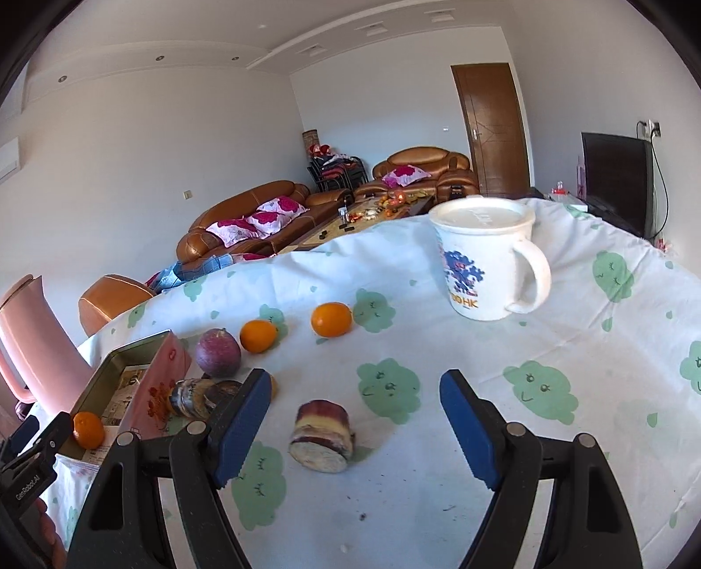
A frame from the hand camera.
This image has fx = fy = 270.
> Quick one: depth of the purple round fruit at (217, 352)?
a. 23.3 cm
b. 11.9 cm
a.
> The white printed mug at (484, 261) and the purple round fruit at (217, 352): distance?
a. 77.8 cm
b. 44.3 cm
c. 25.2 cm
c.
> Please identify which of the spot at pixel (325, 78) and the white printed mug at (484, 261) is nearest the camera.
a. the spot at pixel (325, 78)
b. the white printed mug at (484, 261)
b.
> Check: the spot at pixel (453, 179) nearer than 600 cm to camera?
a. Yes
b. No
a.
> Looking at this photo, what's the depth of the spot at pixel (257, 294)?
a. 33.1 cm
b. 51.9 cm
a.
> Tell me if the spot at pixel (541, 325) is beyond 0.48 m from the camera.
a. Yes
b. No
b.
